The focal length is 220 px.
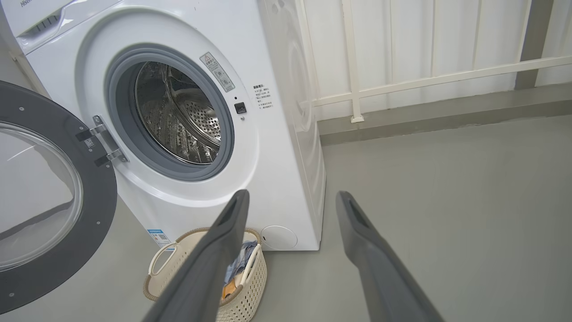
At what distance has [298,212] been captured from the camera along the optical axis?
54.7cm

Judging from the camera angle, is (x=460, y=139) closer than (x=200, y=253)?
No

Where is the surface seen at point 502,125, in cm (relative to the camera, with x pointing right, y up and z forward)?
(96.7, 15.3, 94.4)

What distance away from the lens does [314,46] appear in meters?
1.118

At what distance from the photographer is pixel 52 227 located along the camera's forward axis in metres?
0.464

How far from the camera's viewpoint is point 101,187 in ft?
1.762

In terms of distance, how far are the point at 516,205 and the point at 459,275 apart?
0.304 meters

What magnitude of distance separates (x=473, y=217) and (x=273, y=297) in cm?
57.9

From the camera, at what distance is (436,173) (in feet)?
2.593

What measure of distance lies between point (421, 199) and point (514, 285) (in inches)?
12.09

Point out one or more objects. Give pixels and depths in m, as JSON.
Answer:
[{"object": "white railing", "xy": [352, 67], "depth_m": 1.089}, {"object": "basket", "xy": [250, 286], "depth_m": 0.481}, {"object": "open door", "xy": [49, 196], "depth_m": 0.464}]

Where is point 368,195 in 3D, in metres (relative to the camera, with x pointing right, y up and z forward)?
(0.300, -0.124, 0.785)

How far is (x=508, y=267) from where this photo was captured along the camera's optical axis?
456 mm

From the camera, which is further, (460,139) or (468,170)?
(460,139)

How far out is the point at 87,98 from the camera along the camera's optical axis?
51.4 cm

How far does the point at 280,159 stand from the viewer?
0.482m

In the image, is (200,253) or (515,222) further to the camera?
(515,222)

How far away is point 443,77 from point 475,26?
0.227 metres
